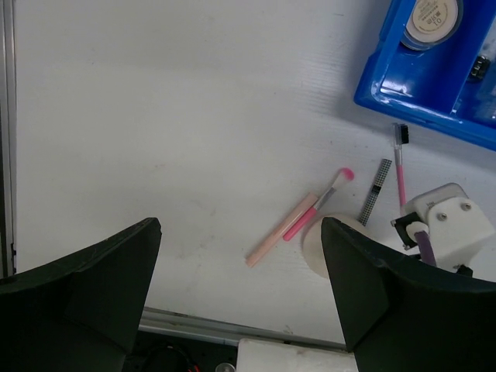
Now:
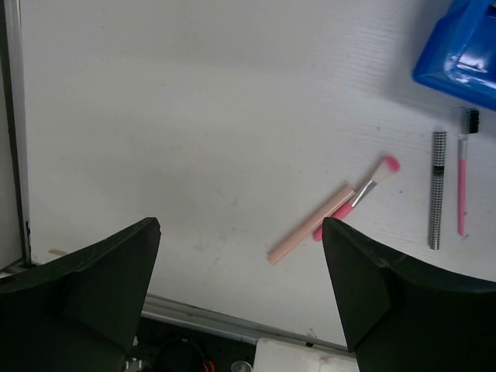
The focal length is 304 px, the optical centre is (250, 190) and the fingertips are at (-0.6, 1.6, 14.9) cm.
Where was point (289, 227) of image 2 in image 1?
[263, 232]
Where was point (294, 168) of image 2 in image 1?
[264, 180]
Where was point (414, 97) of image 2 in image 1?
[357, 116]
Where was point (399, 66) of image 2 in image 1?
[343, 92]
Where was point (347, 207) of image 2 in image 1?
[312, 211]
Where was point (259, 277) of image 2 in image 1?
[238, 281]
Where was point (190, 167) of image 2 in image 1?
[171, 183]
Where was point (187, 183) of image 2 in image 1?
[168, 197]
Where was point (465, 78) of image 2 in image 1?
[387, 100]
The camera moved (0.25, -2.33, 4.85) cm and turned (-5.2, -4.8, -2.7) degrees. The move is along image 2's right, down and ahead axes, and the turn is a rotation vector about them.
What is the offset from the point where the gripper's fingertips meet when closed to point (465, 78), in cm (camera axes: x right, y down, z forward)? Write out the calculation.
In image 1: (387, 100)
Lens distortion: small
Without the rotation = (387, 100) rotated by (5.2, 4.8, 2.7) degrees = (429, 72)
Parallax in x = 429 - 465 = -36 px
Pixels from centre = 429 - 250 = 179 px
Depth = (focal length * move right - pixels from centre * move ahead) / parallax = (304 * 0.25 - 179 * 4.85) / (-36) = (76 - 868.15) / (-36) = -792.15 / (-36) = 22.0 cm
Right of the camera ≈ 15.8 cm
Down from the camera ≈ -8.2 cm
Offset = (right, down, depth) - fingertips = (15.8, -8.2, 22.0) - (-0.6, 1.6, 14.9) = (16.4, -9.8, 7.1) cm
Between the fingers? no
